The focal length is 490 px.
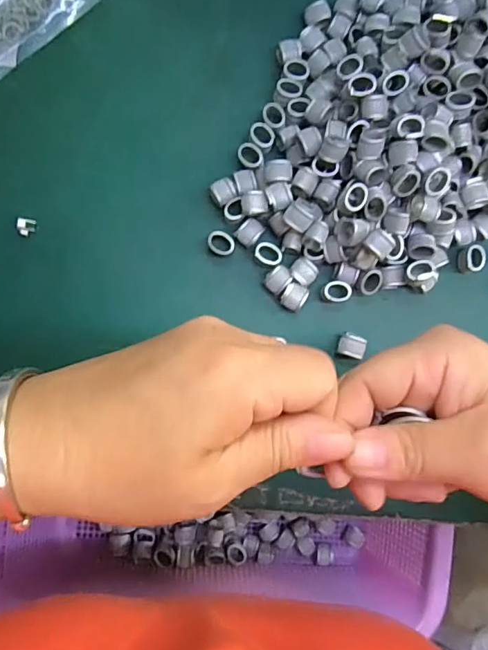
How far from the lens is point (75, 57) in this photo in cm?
29.9

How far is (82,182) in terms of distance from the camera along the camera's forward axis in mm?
298

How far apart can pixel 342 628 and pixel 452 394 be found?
0.417ft

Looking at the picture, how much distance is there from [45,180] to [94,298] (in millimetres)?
78

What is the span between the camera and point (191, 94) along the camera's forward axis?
30.6 cm

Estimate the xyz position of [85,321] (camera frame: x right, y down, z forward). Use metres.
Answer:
(-0.096, -0.003, 0.299)

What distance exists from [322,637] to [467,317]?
200 millimetres

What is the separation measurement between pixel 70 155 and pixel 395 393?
23.7 centimetres

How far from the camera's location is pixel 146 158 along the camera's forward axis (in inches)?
11.91

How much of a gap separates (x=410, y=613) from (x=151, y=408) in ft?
0.986

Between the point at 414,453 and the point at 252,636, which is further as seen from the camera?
the point at 252,636

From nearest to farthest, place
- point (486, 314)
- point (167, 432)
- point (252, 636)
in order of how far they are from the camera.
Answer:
point (167, 432), point (252, 636), point (486, 314)

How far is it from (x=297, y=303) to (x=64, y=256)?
0.144 meters

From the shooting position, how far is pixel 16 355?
30.0 centimetres

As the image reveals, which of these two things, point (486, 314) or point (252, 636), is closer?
point (252, 636)

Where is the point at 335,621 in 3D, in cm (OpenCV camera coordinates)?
(4.3, 13.9, 23.9)

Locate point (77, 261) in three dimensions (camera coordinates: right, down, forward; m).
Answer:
(-0.102, -0.039, 0.297)

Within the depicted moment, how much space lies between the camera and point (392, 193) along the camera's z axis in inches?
11.12

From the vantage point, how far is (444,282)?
0.309 metres

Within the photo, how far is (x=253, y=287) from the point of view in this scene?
0.302 meters

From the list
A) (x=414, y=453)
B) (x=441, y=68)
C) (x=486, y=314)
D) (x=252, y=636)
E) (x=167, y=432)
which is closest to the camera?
(x=167, y=432)

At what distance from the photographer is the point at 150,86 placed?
0.305 metres

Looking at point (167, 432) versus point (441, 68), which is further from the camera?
point (441, 68)
